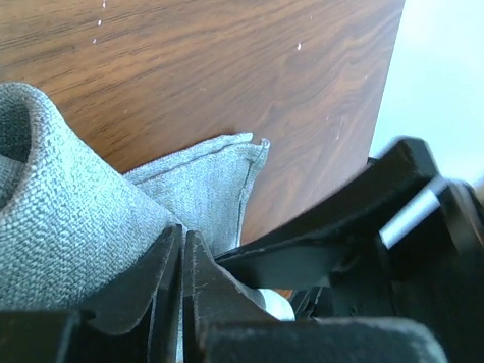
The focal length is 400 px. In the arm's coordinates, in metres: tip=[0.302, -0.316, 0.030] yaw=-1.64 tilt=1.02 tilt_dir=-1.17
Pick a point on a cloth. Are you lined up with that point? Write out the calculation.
Cloth: pixel (2, 215)
Spot straight below the gripper: (182, 237)
Offset right in the image ≈ -0.065 m
Offset up in the image ≈ 0.045 m
Image right, in the arm's axes = (cos(yaw), sin(yaw)) = (cos(-1.64), sin(-1.64)) = (-0.069, -0.998)
Image up, in the arm's axes = (-sin(yaw), cos(yaw)) = (0.998, -0.069)
Move = offset right × image right + offset up × image up = -0.065 × (-0.069, -0.998) + 0.045 × (0.998, -0.069) = (0.049, 0.062) m
Goal = tip + move = (0.302, -0.316) + (0.049, 0.062) = (0.351, -0.254) m
Distance to move = √(0.049² + 0.062²) = 0.079 m
Lined up (within 0.02 m)? 0.079 ≥ 0.02, so no
